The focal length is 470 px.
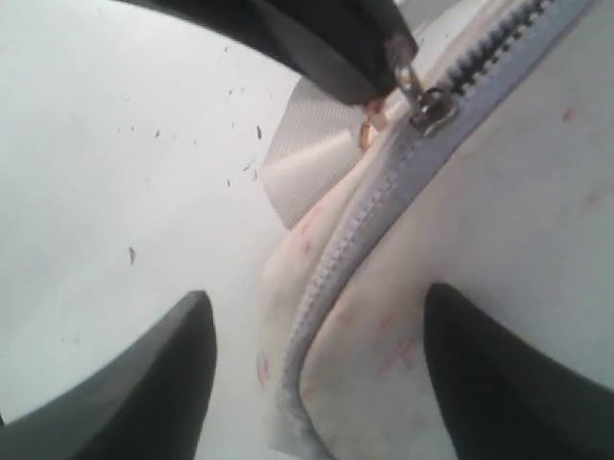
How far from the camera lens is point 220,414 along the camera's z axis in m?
0.269

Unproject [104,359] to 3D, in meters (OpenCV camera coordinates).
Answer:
(-0.131, 0.097, 0.310)

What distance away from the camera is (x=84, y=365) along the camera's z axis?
314 millimetres

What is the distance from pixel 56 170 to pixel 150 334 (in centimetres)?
31.7

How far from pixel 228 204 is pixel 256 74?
8.9 cm

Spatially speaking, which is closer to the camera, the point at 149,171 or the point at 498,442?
the point at 498,442

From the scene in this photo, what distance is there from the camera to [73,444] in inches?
2.40

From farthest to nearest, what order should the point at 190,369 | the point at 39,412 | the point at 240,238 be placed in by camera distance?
the point at 240,238 → the point at 190,369 → the point at 39,412

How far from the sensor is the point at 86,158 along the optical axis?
355mm

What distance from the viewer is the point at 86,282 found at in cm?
33.0

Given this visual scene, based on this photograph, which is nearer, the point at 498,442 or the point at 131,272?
the point at 498,442

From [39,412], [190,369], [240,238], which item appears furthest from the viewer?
[240,238]

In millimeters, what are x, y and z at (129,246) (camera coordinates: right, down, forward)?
(-120, 25, 322)

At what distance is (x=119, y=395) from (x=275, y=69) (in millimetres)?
263

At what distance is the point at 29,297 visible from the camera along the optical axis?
0.347 m

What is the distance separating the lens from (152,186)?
32.7 cm

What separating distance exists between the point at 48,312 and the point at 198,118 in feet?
0.570

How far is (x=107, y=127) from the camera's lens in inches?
13.91

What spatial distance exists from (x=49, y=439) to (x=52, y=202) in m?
0.337

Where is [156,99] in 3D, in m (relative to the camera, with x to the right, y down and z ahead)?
(-0.107, -0.080, 0.341)

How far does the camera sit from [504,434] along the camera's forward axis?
0.075 meters

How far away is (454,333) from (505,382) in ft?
0.073

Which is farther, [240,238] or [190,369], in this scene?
[240,238]
